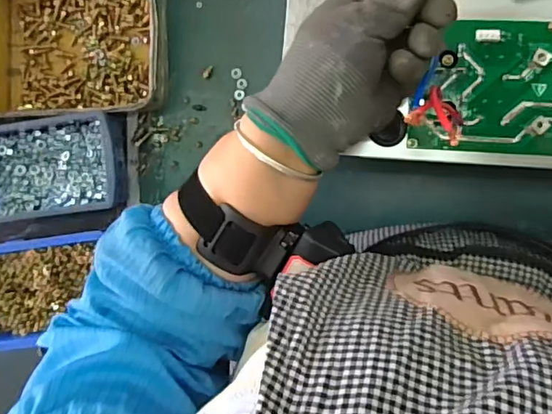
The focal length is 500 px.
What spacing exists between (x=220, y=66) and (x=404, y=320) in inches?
13.54

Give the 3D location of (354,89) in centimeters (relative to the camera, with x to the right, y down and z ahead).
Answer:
(4.6, -6.9, 28.4)

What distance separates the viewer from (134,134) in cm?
51.9

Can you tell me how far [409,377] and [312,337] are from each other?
4.3 centimetres

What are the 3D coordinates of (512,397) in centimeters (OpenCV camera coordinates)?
(8.8, 6.9, 20.0)

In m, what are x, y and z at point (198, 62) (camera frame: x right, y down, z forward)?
(-0.079, -0.150, 0.498)

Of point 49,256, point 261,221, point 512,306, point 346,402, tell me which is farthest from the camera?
point 49,256

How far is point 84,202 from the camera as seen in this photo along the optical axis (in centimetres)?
50.0

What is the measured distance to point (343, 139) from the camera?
0.980 feet

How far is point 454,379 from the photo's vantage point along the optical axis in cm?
21.7

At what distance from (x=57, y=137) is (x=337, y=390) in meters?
0.407

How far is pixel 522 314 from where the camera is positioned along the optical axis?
26.6cm

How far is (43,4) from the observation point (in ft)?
1.650

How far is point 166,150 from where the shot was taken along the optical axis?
0.518 m

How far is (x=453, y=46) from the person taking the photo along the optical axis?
35.5 cm

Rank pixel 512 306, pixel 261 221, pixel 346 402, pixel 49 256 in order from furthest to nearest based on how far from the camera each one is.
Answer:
pixel 49 256 → pixel 261 221 → pixel 512 306 → pixel 346 402

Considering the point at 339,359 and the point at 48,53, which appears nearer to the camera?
the point at 339,359

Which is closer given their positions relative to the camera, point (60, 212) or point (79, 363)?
point (79, 363)

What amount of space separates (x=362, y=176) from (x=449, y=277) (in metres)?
0.199

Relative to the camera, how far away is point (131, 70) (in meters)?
0.498

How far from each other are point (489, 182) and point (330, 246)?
0.787 feet

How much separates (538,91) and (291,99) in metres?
0.191

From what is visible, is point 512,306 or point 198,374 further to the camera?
point 198,374
